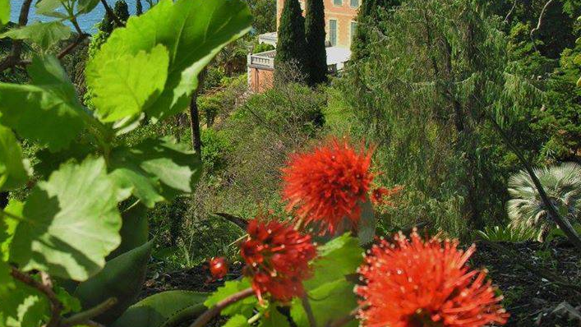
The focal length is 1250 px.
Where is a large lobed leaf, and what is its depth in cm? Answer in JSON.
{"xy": [184, 53], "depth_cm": 95.7}
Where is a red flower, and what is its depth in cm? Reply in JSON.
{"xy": [423, 301], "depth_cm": 95.3}
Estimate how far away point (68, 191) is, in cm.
95.0
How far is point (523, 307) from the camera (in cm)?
105.9
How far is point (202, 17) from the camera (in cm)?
95.7
